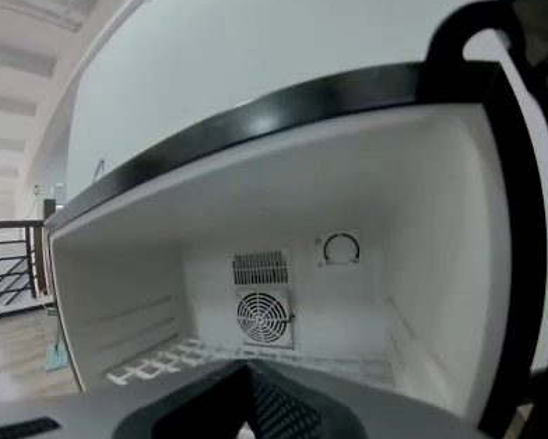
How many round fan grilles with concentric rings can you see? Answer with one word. One
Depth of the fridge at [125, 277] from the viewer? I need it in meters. 0.260m.
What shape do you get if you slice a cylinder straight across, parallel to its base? You get a circle the same size as the base.
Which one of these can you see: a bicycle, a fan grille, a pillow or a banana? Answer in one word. Grille
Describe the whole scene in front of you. I'm looking into an empty white compartment with a dark rim, which looks like the inside of a fridge or freezer. Its back wall has vents and a round grille, and there is a white wire rack at the bottom. To the left, there is a wood-toned floor and a dark railing in a bright, white room.
